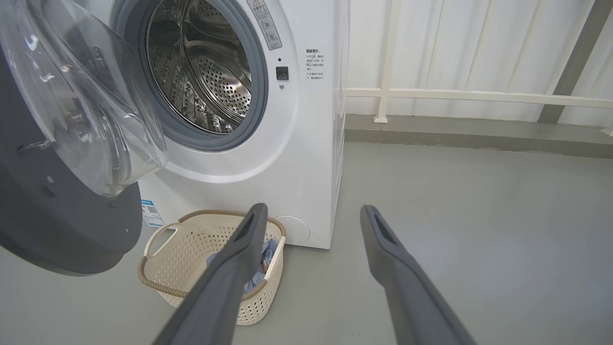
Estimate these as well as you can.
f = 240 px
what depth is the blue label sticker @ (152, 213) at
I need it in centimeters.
68.7 centimeters
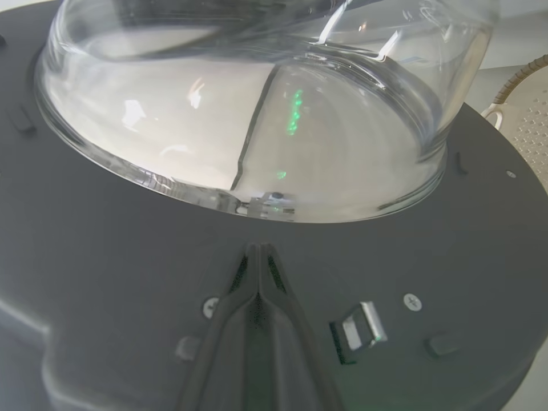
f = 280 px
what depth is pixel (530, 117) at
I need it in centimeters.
36.8 centimeters
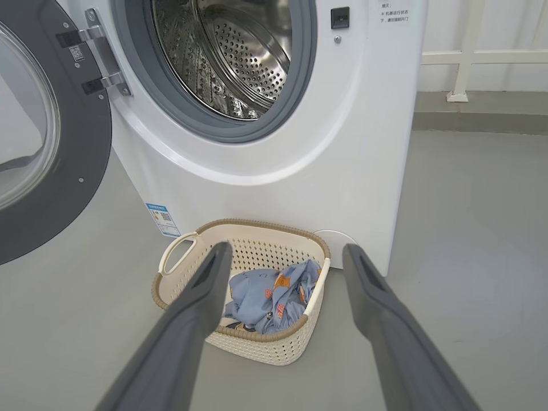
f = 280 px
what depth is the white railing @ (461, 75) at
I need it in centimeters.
90.7 centimeters
